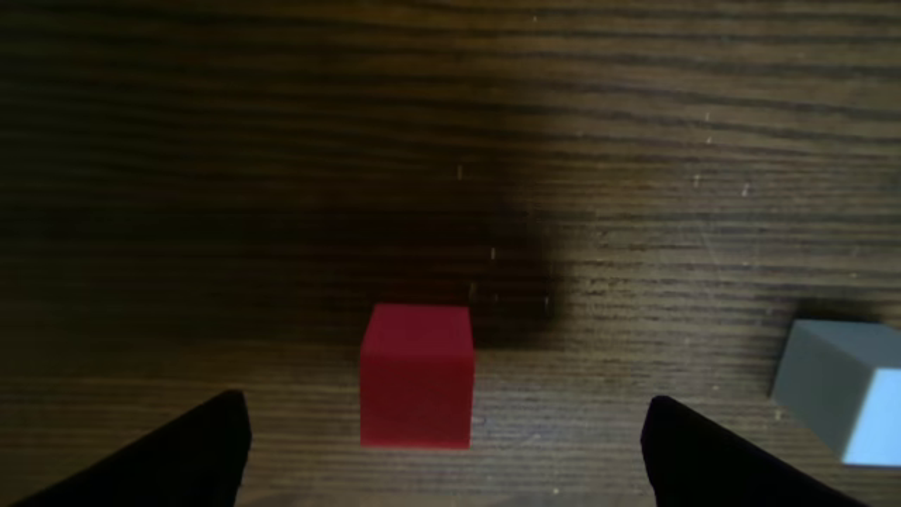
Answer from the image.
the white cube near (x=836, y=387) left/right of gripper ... right
